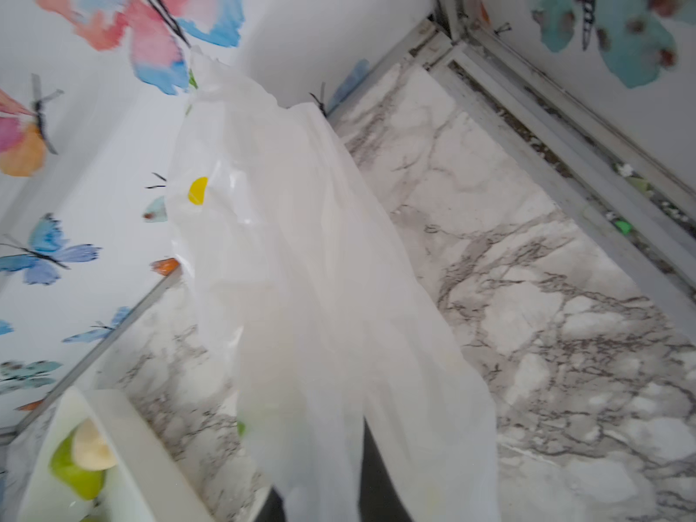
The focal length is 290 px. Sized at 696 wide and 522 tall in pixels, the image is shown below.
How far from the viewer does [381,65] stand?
0.360 metres

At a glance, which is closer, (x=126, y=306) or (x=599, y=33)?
(x=599, y=33)

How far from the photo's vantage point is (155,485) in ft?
0.987

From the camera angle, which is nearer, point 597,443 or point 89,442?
point 597,443

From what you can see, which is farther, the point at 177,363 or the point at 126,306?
the point at 126,306

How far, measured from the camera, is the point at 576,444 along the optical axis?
210 millimetres

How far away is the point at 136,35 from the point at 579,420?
447 millimetres

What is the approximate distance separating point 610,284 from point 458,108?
0.189 meters

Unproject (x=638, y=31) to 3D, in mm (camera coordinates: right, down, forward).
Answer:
(196, -146, 216)

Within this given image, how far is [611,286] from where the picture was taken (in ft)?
0.724

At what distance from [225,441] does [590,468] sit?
331 millimetres

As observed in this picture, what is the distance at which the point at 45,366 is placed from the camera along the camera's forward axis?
0.523 meters

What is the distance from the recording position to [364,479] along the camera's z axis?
74 millimetres

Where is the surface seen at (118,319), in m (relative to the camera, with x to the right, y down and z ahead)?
(-0.434, 0.103, 0.513)

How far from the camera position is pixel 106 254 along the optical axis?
1.301ft

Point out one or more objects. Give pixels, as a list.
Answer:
- lemon bag (301, 271)

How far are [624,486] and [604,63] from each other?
0.915ft

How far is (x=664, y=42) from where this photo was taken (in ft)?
0.682
